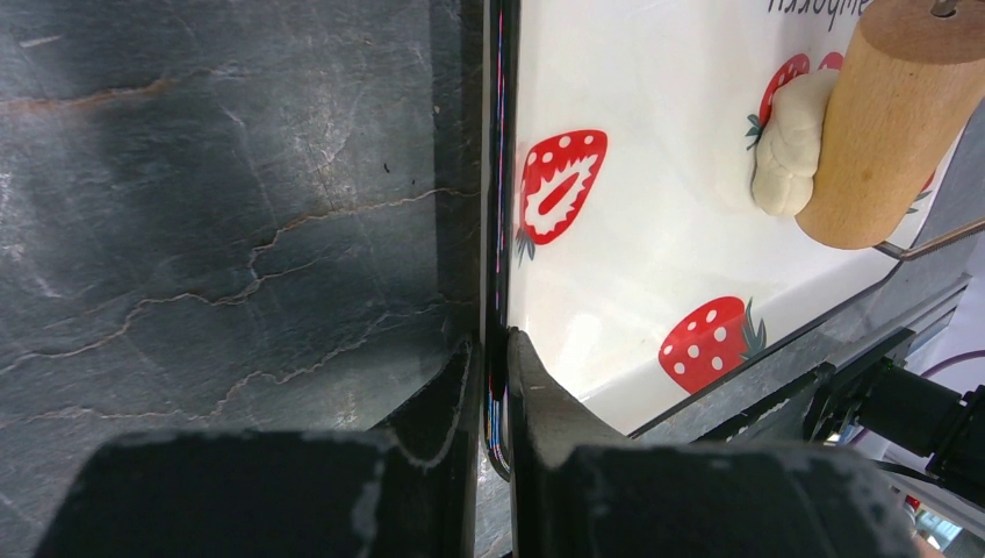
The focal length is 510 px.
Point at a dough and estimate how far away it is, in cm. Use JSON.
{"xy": [788, 150], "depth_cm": 19.0}
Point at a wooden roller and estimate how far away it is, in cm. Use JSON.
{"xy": [907, 93], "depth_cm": 15.1}
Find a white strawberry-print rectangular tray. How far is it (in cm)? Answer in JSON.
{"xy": [664, 279], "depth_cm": 19.7}
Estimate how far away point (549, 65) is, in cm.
12.7
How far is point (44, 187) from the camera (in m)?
0.082
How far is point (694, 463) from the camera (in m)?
0.034
